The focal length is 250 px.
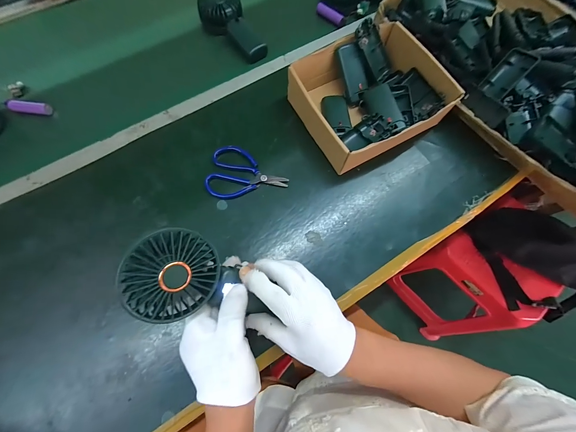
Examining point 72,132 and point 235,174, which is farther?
point 72,132

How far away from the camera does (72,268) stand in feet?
1.167

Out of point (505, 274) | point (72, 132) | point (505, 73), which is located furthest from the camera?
point (505, 274)

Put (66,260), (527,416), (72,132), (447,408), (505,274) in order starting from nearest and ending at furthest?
(527,416) → (447,408) → (66,260) → (72,132) → (505,274)

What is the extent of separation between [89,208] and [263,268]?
0.297 meters

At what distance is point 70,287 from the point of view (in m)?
0.346

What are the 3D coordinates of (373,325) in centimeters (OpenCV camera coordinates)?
(16.8, 21.4, 49.0)

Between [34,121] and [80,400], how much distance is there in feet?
1.533

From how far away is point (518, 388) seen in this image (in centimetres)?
25.8

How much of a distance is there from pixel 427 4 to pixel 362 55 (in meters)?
0.173

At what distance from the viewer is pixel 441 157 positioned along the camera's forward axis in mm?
422

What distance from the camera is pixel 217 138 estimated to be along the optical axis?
0.419 meters

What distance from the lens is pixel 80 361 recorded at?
32.1 centimetres

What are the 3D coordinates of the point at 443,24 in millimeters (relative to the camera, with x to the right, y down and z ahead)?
(277, -339, 444)

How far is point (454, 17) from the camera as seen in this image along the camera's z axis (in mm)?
462

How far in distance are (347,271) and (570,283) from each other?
0.644m

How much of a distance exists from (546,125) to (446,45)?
0.681ft

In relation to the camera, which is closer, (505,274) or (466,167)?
(466,167)

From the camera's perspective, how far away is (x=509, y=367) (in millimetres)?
1100

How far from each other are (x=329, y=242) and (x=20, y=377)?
0.428m

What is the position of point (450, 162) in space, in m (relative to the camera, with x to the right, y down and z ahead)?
(0.273, -0.090, 0.421)

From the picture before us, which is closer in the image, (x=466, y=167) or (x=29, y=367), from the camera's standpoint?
(x=29, y=367)

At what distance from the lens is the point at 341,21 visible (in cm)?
51.2
